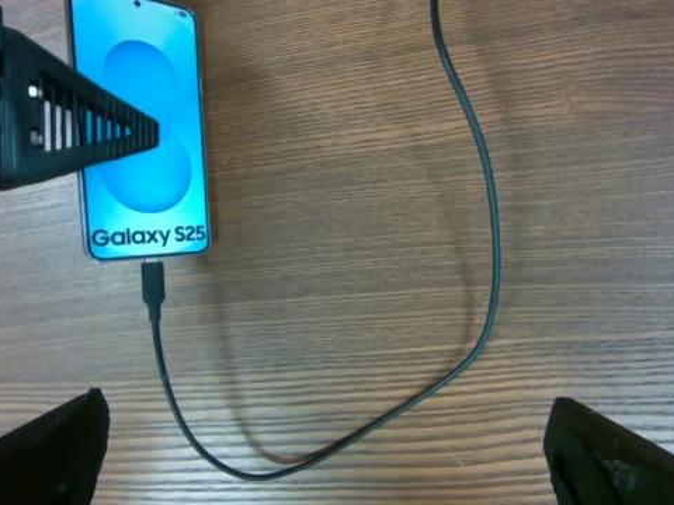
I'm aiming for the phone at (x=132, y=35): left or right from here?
Left
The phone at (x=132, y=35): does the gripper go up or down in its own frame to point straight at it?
Up
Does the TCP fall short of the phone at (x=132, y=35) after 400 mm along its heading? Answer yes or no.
No
